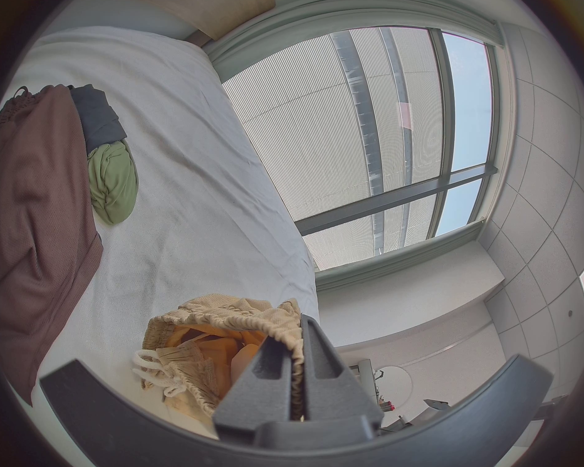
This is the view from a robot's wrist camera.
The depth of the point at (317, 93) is 84.9 cm.
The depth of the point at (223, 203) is 48.8 cm.
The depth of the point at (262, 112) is 92.4 cm.
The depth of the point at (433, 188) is 122.5 cm.
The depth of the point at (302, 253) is 136.2 cm.
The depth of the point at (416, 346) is 166.4 cm.
